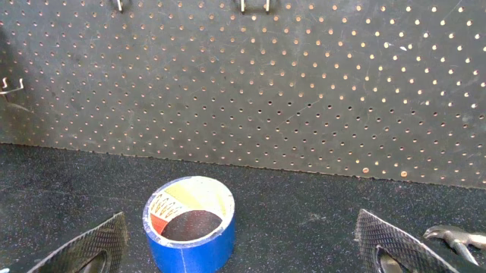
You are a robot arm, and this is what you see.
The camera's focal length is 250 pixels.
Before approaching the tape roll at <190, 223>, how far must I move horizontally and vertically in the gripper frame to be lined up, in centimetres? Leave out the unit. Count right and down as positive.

-6.2, 14.7

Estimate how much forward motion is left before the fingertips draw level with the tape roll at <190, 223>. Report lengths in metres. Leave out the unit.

0.131

